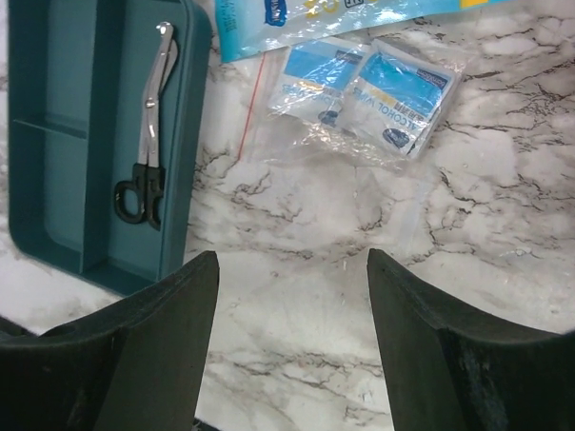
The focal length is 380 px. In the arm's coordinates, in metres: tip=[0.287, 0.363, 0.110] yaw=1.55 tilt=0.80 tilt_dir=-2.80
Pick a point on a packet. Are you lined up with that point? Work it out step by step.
Packet: pixel (318, 70)
Spot straight below the gripper: (348, 222)
Offset right in the picture ≈ -0.016 m
Offset up in the picture ≈ 0.091 m
Picture right, in the arm's axes = (cos(yaw), sin(yaw)) = (cos(1.55), sin(1.55)) = (0.021, 1.000)
Picture up, in the arm's axes = (-sin(yaw), cos(yaw)) = (-1.000, 0.021)
Move = offset right * picture right + offset up * picture up = -0.016 * (0.021, 1.000) + 0.091 * (-1.000, 0.021) = (-0.091, -0.014) m
Goal = tip + move = (0.287, 0.363) + (-0.091, -0.014) = (0.196, 0.349) m
Length of the move = sqrt((-0.091)^2 + (-0.014)^2) = 0.092 m
Lined up (within 0.02 m)? 0.092 >= 0.02, so no
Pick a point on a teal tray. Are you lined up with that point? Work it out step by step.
Teal tray: pixel (83, 36)
Spot straight below the gripper: (348, 222)
Offset right in the picture ≈ -0.201 m
Offset up in the picture ≈ 0.134 m
Picture right, in the arm's axes = (cos(yaw), sin(yaw)) = (cos(1.55), sin(1.55)) = (0.021, 1.000)
Picture up, in the arm's axes = (-sin(yaw), cos(yaw)) = (-1.000, 0.021)
Move = offset right * picture right + offset up * picture up = -0.201 * (0.021, 1.000) + 0.134 * (-1.000, 0.021) = (-0.138, -0.198) m
Goal = tip + move = (0.287, 0.363) + (-0.138, -0.198) = (0.149, 0.165) m
Length of the move = sqrt((-0.138)^2 + (-0.198)^2) = 0.241 m
Lined up (within 0.02 m)? 0.241 >= 0.02, so no
